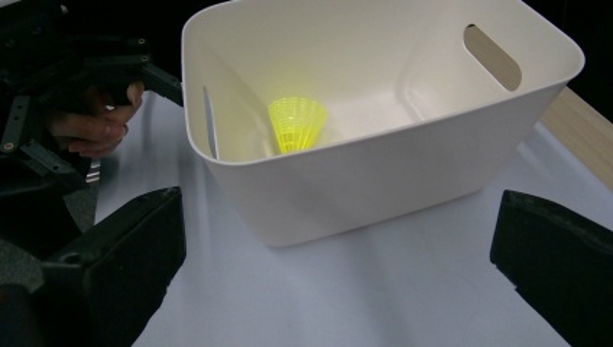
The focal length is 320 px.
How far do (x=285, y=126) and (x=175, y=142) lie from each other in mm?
150

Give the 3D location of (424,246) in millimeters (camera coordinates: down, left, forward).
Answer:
(67, -109, 288)

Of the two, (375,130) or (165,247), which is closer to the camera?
(165,247)

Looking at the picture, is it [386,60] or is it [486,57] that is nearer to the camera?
[386,60]

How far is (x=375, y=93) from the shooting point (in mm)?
386

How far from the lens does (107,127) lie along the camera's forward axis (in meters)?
0.277

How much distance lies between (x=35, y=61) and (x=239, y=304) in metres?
0.246

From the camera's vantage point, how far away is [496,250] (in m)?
0.081

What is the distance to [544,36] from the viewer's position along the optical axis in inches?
8.82

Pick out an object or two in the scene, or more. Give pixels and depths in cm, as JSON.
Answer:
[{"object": "yellow shuttlecock", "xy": [298, 125], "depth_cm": 32.3}]

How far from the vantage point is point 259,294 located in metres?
0.276

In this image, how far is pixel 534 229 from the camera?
0.068m

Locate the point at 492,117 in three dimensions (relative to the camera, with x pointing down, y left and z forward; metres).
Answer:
(-0.035, -0.116, 0.194)

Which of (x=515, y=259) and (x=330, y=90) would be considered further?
(x=330, y=90)

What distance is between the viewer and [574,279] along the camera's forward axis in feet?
0.197

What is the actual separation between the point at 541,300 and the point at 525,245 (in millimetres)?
12

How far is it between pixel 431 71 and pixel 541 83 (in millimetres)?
136

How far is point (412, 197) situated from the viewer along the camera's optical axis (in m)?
0.265
